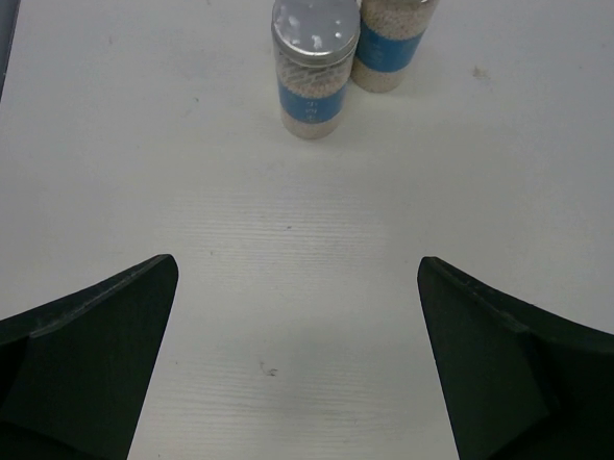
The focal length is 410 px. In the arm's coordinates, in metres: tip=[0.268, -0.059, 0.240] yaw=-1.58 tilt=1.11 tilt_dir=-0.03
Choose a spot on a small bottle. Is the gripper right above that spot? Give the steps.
Small bottle: pixel (315, 13)
Spot straight below the gripper: (294, 291)
Offset right in the picture ≈ 0.008 m
Offset up in the picture ≈ 0.166 m
Picture right, in the arm's axes = (cos(yaw), sin(yaw)) = (cos(-1.58), sin(-1.58)) = (-0.009, -1.000)
Picture up, in the arm's axes = (-sin(yaw), cos(yaw)) = (1.000, -0.009)
Move = offset right × picture right + offset up × picture up = 0.008 × (-0.009, -1.000) + 0.166 × (1.000, -0.009) = (0.166, -0.009) m
Goal = tip + move = (0.268, -0.059) + (0.166, -0.009) = (0.434, -0.068) m
Length of the move = √(0.166² + (-0.009)²) = 0.166 m
Lined up (within 0.02 m)? 0.166 ≥ 0.02, so no
